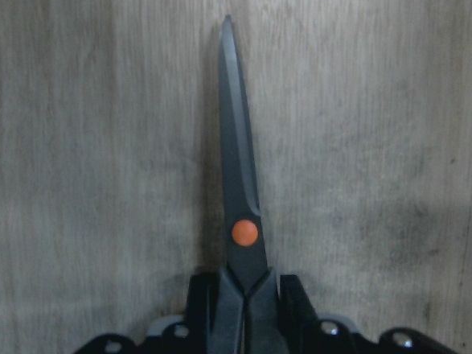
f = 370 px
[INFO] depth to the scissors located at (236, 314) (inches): 5.7
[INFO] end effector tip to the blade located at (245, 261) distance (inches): 1.0
